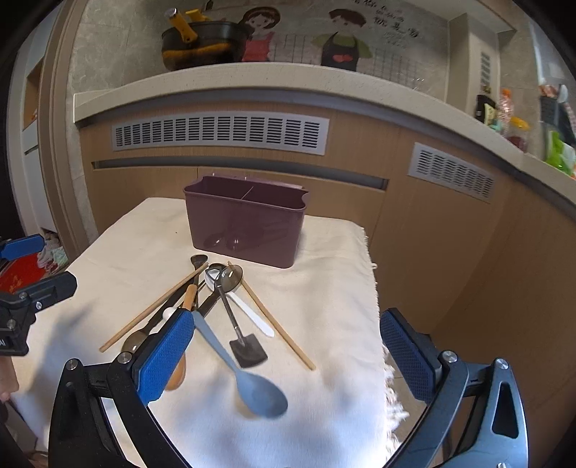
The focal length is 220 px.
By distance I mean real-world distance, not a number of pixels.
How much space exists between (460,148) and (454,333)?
602 mm

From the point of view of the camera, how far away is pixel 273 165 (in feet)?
1.53

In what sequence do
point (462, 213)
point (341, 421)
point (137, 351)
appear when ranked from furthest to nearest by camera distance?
point (462, 213) → point (341, 421) → point (137, 351)

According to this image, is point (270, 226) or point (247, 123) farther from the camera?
point (247, 123)

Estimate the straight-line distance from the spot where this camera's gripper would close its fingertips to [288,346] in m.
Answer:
0.13

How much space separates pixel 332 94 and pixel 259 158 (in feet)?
0.67

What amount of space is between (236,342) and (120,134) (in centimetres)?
61.6

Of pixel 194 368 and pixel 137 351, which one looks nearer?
pixel 137 351

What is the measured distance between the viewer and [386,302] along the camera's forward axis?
2.070 ft

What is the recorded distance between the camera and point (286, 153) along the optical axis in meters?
0.44

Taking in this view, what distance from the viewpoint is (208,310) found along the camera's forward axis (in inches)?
10.04

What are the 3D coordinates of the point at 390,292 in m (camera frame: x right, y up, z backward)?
(0.312, -0.146, -0.607)

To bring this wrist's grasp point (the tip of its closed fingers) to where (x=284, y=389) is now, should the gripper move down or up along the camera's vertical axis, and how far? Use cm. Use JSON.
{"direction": "down", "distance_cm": 10.6}

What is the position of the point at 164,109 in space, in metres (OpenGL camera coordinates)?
(-0.291, 0.321, -0.396)

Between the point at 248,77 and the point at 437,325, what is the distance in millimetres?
984

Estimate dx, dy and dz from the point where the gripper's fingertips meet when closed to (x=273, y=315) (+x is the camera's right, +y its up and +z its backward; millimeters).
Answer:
(-17, -51, -135)

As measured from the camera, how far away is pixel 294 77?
0.33 m

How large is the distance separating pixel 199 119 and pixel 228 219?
0.28m

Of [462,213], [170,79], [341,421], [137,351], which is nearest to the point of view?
[137,351]

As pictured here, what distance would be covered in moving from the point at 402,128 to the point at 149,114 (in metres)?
0.59

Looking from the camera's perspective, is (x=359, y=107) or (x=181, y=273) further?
(x=359, y=107)

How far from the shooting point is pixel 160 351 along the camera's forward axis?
0.07 metres

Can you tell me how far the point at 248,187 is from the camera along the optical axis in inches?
14.00

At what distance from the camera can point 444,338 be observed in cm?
61.2

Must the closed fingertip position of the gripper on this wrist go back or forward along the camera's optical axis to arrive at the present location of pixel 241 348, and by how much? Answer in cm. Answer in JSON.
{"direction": "forward", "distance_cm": 9.0}

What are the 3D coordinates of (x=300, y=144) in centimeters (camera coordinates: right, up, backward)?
(2.9, 20.5, -42.4)

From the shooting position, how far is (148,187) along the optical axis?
0.51m
